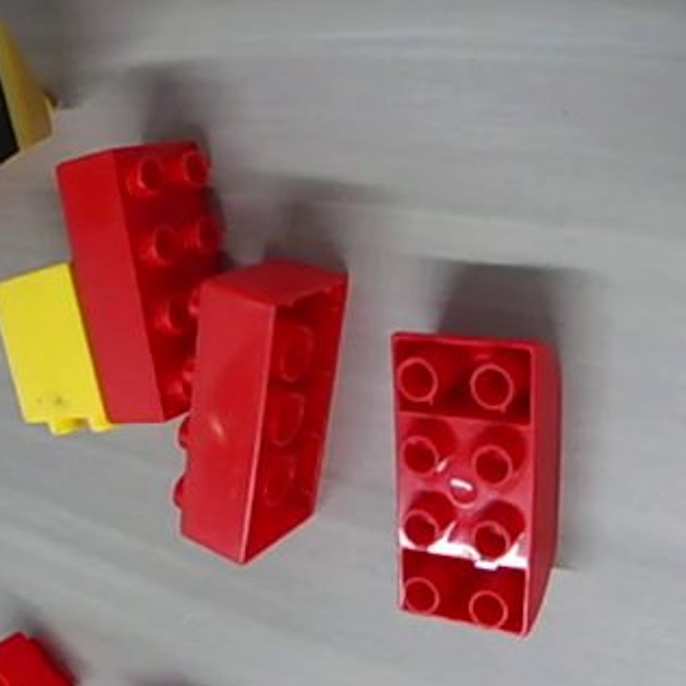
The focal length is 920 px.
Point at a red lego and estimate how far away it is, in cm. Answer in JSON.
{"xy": [142, 224], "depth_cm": 20.4}
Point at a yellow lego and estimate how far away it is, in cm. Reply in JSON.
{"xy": [40, 315], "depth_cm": 22.6}
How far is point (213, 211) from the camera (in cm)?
22.4
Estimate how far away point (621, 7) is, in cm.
14.9
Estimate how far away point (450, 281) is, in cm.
19.1
